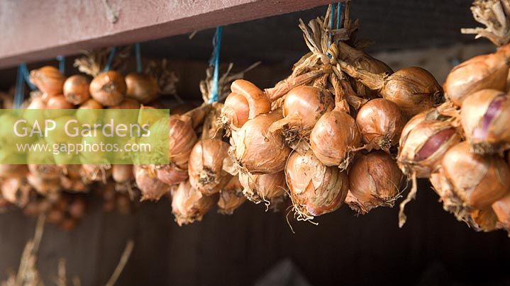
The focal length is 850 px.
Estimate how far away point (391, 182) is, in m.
0.74
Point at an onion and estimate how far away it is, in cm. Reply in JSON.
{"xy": [483, 71], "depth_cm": 64.7}
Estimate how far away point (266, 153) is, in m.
0.75
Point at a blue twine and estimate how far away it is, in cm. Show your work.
Position in the image: (215, 63)
Opposite edges: (213, 102), (218, 26)
Span in the image = sqrt((218 - 213)**2 + (102 - 26)**2) = 76 px
Actual span ~ 8.6 cm
Depth = focal length * actual span / span in the image = 850 * 8.6 / 76 = 96.2 cm
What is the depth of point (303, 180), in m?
0.74
